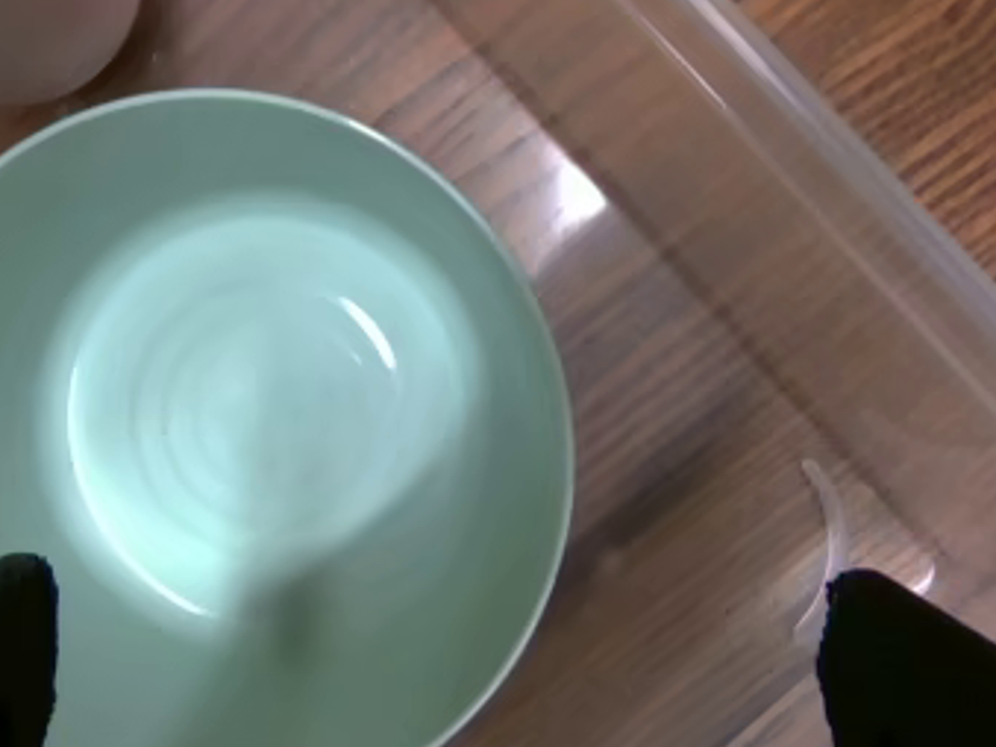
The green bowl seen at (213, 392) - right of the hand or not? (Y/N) N
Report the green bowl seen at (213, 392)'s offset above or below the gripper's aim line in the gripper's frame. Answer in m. down 0.048 metres
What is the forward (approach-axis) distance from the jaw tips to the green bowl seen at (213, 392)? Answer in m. 0.110 metres
